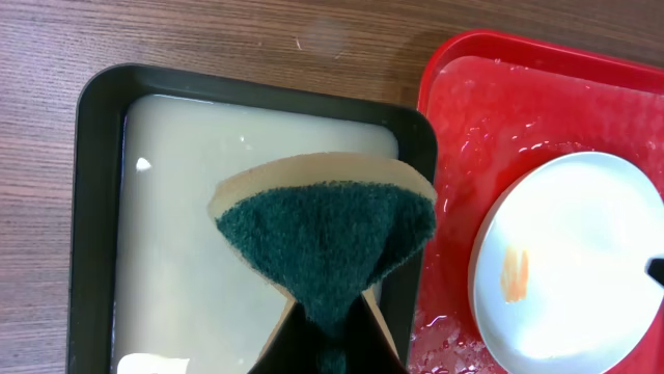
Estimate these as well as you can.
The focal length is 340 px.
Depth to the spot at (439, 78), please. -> In this image, the depth of the spot at (439, 78) is roughly 9.2 inches.
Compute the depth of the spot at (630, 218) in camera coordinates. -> From where the picture was taken, the spot at (630, 218) is about 11.0 inches away.
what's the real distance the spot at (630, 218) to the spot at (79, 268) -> The segment joining the spot at (630, 218) and the spot at (79, 268) has a length of 15.4 inches.
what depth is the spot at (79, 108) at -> The z-distance from the camera to the spot at (79, 108) is 6.0 inches.
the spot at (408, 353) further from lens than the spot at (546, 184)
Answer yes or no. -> no
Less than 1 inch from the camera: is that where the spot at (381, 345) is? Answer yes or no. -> no
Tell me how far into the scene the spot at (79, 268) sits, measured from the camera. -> The distance from the camera to the spot at (79, 268) comes out to 6.5 inches.
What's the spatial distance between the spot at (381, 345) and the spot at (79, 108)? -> From the spot at (381, 345) to the spot at (79, 108) it is 6.6 inches.
